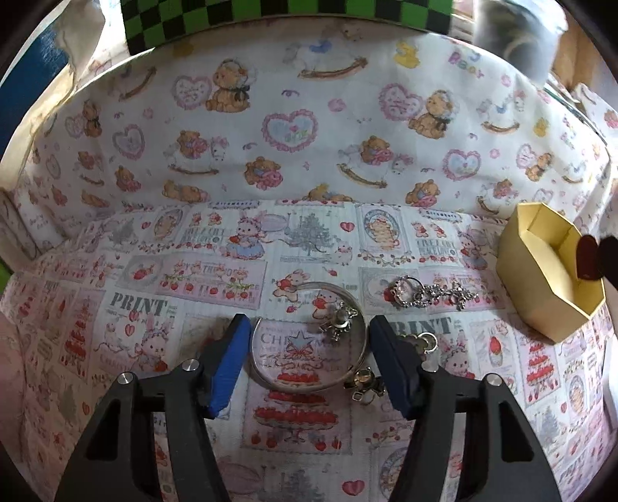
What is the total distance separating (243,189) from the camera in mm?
180

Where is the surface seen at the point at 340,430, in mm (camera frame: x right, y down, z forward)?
(16, 84, 92)

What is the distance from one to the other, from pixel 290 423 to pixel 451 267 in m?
0.144

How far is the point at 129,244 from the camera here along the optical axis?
0.162 meters

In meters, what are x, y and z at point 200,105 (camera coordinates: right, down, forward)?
(-0.069, -0.099, 0.118)

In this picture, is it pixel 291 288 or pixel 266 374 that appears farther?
pixel 291 288

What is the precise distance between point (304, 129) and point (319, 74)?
0.039 metres

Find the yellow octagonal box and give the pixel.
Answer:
(549, 270)

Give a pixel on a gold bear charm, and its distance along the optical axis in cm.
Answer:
(363, 382), 10.6 cm

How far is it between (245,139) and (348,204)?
93 mm

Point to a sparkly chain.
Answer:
(448, 295)

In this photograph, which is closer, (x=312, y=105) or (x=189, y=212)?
(x=312, y=105)

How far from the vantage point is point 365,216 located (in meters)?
0.175

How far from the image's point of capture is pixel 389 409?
9.8cm

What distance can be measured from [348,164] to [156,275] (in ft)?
0.517

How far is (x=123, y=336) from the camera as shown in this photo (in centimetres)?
11.2

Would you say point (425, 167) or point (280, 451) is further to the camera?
point (425, 167)

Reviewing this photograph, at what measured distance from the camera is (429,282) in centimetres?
14.1

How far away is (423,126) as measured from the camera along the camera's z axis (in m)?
0.127

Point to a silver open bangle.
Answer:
[267,369]

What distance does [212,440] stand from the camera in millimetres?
85

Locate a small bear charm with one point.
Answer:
(338, 324)

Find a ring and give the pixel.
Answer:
[404,290]
